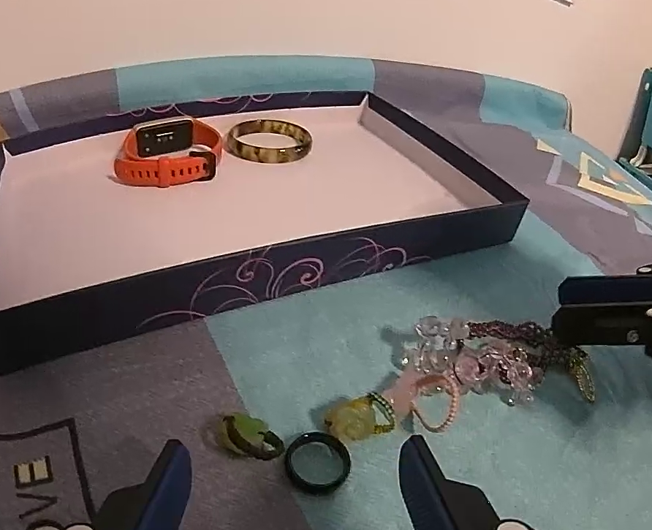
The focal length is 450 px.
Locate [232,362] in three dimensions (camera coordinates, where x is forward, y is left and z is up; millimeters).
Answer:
(170, 37, -38)

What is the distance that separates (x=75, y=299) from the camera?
0.473 feet

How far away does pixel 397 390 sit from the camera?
0.542 ft

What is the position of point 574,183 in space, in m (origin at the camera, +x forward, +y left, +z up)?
(0.386, -0.241, 0.086)

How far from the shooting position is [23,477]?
0.113 metres

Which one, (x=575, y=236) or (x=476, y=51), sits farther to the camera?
(x=476, y=51)

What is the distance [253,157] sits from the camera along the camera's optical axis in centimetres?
29.8

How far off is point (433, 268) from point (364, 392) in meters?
0.094

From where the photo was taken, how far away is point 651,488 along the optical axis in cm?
14.4

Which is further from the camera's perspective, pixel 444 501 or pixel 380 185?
pixel 380 185

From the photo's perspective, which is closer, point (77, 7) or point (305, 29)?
point (77, 7)

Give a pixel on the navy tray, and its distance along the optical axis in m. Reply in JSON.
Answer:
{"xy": [215, 293], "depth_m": 0.179}

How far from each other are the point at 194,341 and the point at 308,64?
0.331m

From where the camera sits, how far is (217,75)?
1.215 ft

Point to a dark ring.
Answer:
(319,461)

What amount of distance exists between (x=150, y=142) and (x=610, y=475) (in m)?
0.325

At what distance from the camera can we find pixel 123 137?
288mm

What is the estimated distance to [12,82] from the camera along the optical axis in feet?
0.961

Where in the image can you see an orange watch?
[164, 153]

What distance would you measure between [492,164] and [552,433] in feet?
0.877
